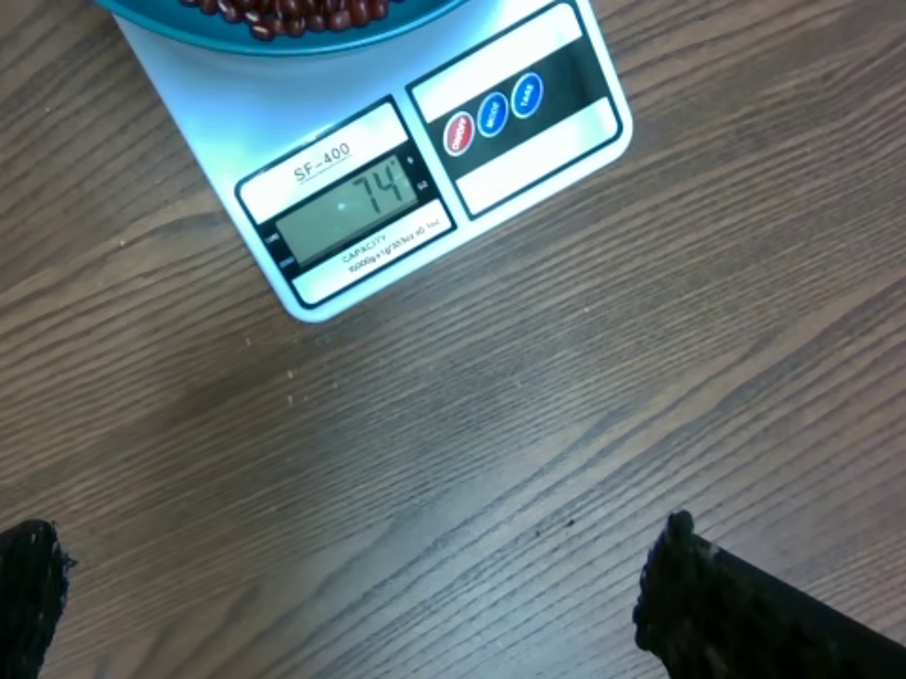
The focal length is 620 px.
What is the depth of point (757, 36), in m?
0.245
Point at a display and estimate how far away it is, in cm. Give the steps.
Pixel: (372, 195)
Edges: (287, 245), (406, 176)
Apparent size = √((406 - 287)² + (245 - 176)²) = 138 px
True size ≈ 5.3 cm
Depth = focal length · true size / apparent size = 620 · 5.3 / 138 = 23.8 cm
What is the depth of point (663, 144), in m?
0.251
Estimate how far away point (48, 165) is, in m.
0.246
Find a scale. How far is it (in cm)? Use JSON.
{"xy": [376, 149], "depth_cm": 23.0}
